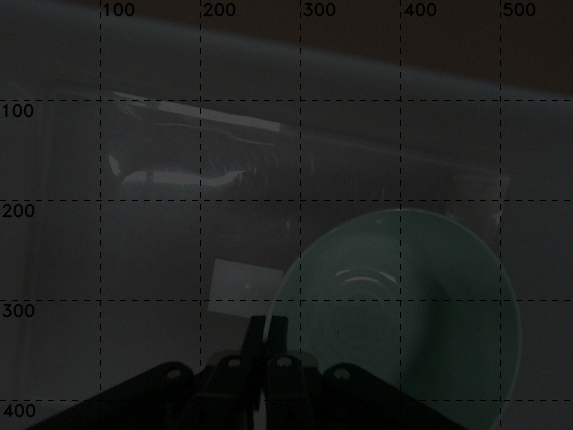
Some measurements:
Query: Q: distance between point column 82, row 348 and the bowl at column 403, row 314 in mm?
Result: 209 millimeters
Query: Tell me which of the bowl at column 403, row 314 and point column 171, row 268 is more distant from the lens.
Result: point column 171, row 268
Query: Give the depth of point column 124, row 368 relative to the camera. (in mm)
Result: 233 millimeters
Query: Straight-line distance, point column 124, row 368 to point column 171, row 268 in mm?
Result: 78 millimeters
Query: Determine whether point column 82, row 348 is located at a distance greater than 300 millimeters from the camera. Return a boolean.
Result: false
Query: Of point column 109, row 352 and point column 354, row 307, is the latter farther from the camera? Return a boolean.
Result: false
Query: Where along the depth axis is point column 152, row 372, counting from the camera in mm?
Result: 111 millimeters
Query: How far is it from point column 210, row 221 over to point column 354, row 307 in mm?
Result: 103 millimeters
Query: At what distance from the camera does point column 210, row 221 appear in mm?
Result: 222 millimeters
